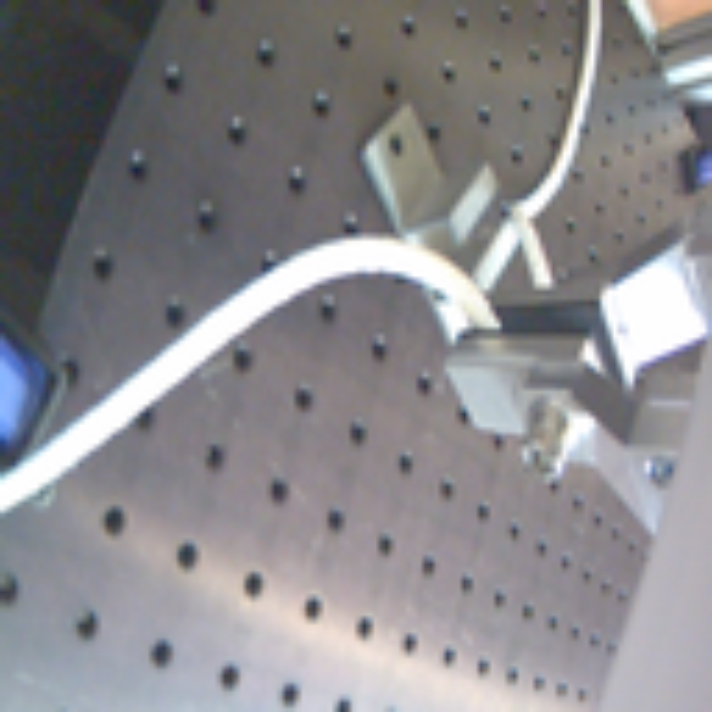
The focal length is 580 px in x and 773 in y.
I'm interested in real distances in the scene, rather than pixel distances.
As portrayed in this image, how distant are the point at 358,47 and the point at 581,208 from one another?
155mm

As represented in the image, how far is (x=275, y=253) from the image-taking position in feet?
0.63

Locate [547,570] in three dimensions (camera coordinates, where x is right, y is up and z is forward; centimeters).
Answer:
(10.0, -8.2, 27.8)

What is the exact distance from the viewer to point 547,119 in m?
0.29

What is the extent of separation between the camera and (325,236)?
0.20 m

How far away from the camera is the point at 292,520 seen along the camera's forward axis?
0.19 m

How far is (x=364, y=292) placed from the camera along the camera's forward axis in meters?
0.21

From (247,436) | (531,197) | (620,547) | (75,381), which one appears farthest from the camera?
(620,547)

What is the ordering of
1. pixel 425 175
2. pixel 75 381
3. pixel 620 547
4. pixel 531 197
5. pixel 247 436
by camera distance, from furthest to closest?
pixel 620 547 > pixel 531 197 > pixel 425 175 > pixel 247 436 > pixel 75 381

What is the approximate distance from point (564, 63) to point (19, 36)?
305 mm

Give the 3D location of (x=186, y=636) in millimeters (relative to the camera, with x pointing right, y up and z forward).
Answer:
(-51, -66, 169)

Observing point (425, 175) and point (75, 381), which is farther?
point (425, 175)

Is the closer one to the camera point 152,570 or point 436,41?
point 152,570

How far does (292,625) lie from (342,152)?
0.417 ft

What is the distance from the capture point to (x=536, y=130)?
0.28m

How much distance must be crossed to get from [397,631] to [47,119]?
263mm

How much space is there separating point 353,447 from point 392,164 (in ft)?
0.27

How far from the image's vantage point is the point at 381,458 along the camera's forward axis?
216 millimetres

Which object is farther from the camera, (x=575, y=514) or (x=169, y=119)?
(x=575, y=514)

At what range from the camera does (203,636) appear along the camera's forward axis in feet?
0.57

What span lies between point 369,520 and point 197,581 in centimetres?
6.8

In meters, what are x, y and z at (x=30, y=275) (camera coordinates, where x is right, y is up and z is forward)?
(-0.172, 0.032, 0.282)

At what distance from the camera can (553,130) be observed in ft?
0.95
